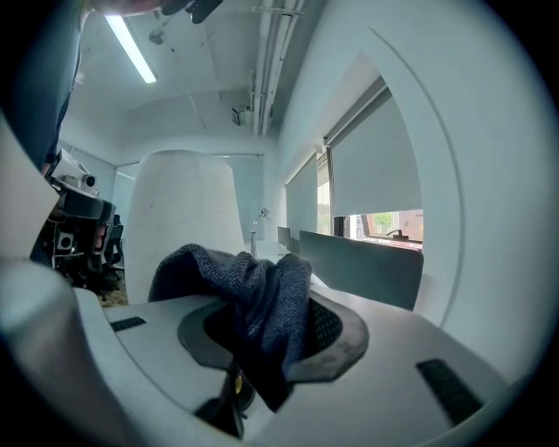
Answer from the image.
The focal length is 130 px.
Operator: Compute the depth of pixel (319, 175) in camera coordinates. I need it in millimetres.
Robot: The depth is 1134 millimetres.
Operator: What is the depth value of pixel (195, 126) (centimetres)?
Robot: That's 212.4 centimetres.
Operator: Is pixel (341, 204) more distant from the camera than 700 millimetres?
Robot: yes
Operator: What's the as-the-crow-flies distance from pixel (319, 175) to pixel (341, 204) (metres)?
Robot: I'd say 0.397 metres.
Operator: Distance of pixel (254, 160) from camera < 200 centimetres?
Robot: no
